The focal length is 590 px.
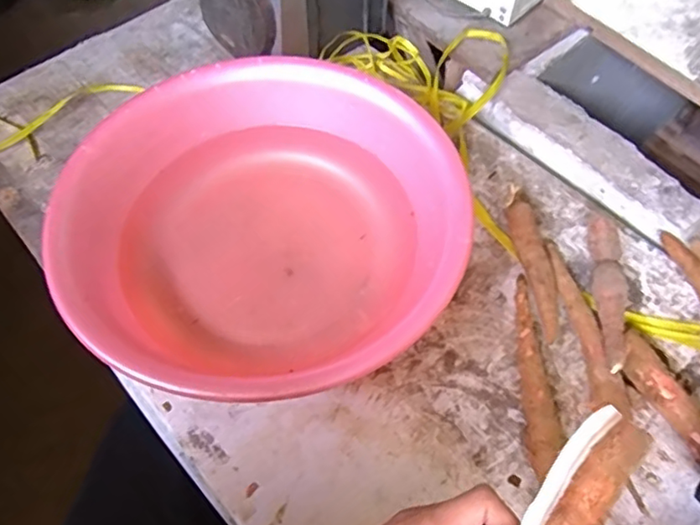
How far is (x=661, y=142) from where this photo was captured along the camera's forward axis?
153.1cm

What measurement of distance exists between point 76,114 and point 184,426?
48.2cm

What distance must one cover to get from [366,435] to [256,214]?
0.284m

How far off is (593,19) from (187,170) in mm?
597

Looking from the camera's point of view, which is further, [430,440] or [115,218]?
[115,218]

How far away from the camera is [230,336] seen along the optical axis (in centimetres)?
61.7

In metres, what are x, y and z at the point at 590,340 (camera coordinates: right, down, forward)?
(0.249, 0.080, 0.618)

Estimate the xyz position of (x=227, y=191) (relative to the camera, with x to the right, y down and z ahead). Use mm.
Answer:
(-146, -84, 699)

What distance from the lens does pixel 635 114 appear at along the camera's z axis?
1295 mm

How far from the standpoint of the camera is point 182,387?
48.2cm

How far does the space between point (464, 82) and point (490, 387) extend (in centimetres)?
45.8

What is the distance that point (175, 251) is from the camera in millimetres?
654

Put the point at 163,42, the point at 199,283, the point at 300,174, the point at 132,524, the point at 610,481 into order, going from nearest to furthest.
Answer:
the point at 610,481 < the point at 132,524 < the point at 199,283 < the point at 300,174 < the point at 163,42

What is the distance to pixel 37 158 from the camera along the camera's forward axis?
2.502 feet

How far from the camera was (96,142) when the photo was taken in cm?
64.5

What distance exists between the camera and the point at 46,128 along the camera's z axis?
0.782 metres

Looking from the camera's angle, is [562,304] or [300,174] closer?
[562,304]

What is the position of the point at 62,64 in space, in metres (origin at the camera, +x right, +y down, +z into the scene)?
(-0.431, -0.296, 0.872)

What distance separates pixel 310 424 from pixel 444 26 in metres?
0.604

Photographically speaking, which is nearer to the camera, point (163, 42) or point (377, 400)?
point (377, 400)

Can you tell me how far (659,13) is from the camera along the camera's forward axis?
83.4 centimetres

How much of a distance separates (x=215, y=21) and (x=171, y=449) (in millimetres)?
595

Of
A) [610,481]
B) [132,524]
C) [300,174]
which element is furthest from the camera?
[300,174]
